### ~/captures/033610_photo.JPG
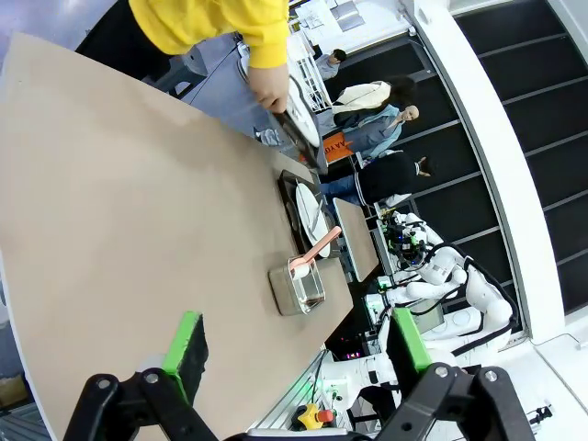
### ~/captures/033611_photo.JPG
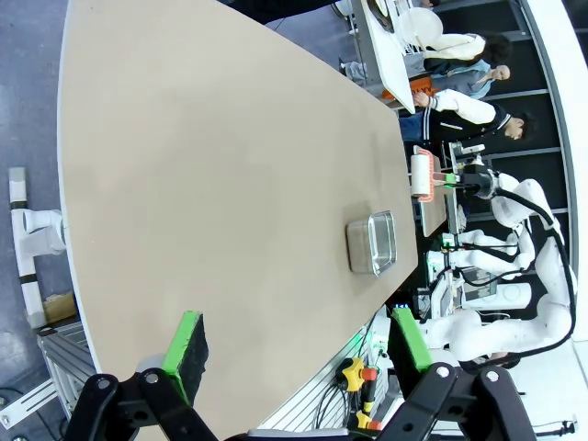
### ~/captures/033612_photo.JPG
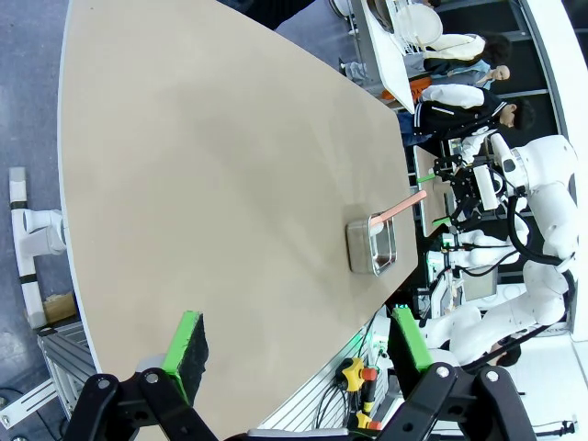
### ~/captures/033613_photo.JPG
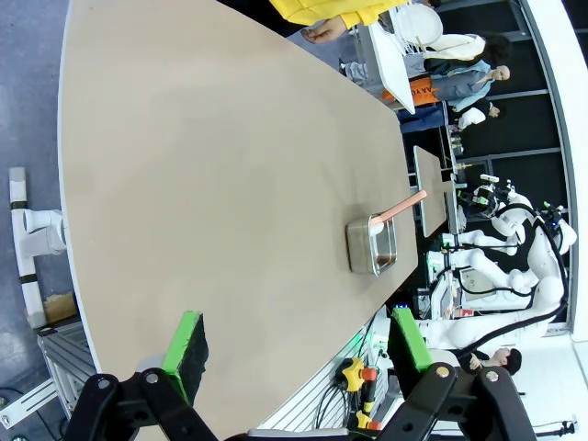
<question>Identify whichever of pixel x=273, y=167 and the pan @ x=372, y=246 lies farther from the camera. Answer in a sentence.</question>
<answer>Between pixel x=273, y=167 and the pan @ x=372, y=246, the more distant from the lens is the pan @ x=372, y=246.</answer>
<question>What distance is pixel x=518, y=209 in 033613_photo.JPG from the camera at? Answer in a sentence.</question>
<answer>The range from the camera to pixel x=518, y=209 in 033613_photo.JPG is 107.9 centimetres.</answer>
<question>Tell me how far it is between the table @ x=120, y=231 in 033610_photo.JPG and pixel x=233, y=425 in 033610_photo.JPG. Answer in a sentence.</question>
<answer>The table @ x=120, y=231 in 033610_photo.JPG and pixel x=233, y=425 in 033610_photo.JPG sit about 31.8 centimetres from each other.</answer>
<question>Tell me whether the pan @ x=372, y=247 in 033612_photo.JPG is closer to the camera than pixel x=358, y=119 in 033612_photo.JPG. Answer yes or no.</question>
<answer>Yes</answer>
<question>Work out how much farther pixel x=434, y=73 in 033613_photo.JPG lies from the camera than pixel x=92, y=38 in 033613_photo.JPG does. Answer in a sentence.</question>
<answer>With pixel x=92, y=38 in 033613_photo.JPG set to zero depth, pixel x=434, y=73 in 033613_photo.JPG sits at 250.2 centimetres.</answer>
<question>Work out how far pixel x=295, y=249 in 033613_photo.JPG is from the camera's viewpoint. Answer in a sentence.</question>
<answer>The depth at pixel x=295, y=249 in 033613_photo.JPG is 51.2 centimetres.</answer>
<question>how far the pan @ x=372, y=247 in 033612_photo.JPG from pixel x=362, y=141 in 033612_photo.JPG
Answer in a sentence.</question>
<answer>Measured point to point, the pan @ x=372, y=247 in 033612_photo.JPG and pixel x=362, y=141 in 033612_photo.JPG are 31.2 centimetres apart.</answer>
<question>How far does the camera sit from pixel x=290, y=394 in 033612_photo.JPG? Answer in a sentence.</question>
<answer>The range from the camera to pixel x=290, y=394 in 033612_photo.JPG is 46.4 centimetres.</answer>
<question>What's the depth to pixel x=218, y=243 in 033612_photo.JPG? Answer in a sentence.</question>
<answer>Pixel x=218, y=243 in 033612_photo.JPG appears at a camera distance of 37.8 centimetres.</answer>
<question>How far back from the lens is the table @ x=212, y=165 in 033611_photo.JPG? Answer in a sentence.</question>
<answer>The distance from the camera to the table @ x=212, y=165 in 033611_photo.JPG is 38.0 centimetres.</answer>
